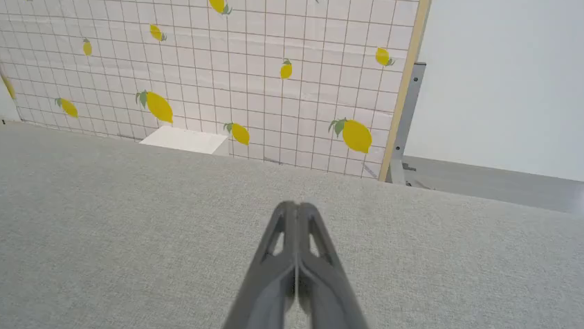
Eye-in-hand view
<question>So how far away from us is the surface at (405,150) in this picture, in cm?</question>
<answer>111.0 centimeters.</answer>
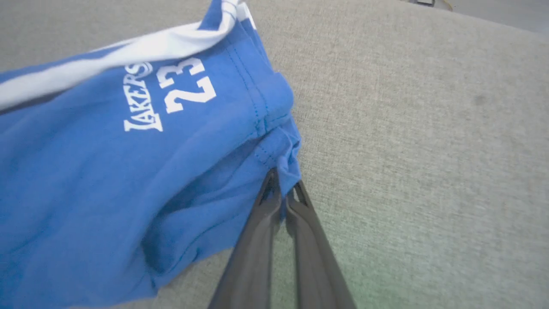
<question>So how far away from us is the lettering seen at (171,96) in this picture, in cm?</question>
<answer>12.6 centimeters.</answer>
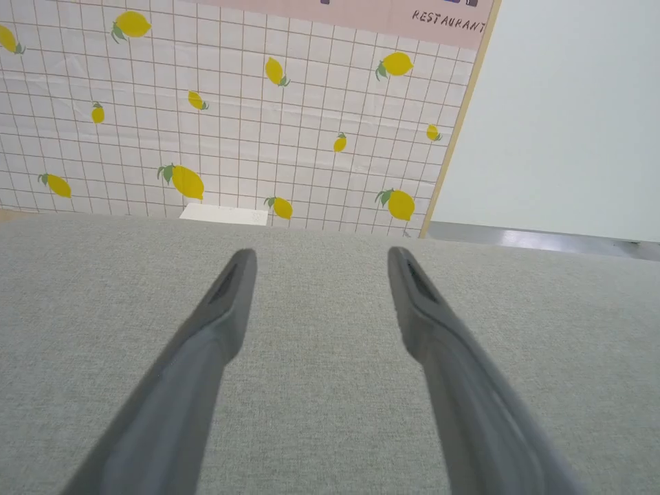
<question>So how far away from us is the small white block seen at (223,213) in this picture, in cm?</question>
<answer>90.4 centimeters.</answer>
